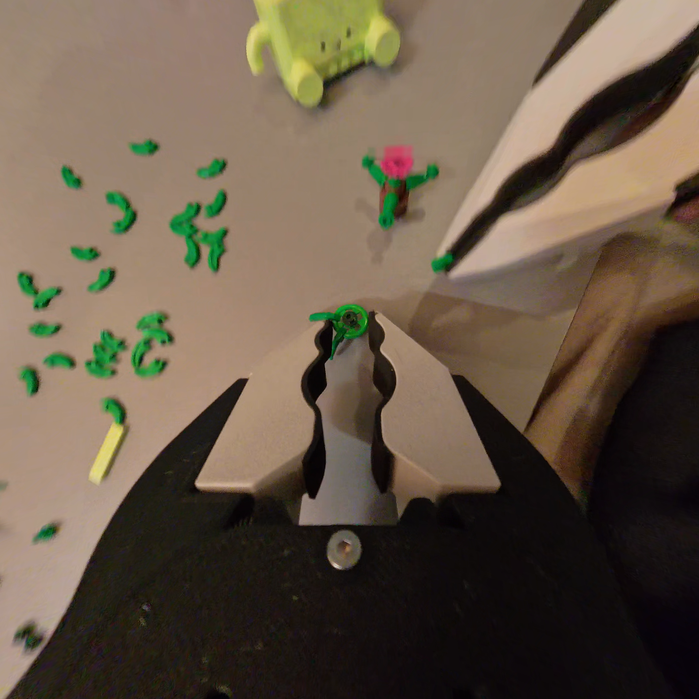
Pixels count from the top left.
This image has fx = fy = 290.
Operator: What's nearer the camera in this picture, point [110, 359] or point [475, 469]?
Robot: point [475, 469]
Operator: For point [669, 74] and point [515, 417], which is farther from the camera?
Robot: point [515, 417]
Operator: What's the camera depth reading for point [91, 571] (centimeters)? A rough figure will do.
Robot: 5
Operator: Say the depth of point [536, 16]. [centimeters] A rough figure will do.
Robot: 17
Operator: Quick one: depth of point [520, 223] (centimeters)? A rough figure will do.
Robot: 10
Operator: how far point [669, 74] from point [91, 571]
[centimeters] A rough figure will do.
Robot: 19
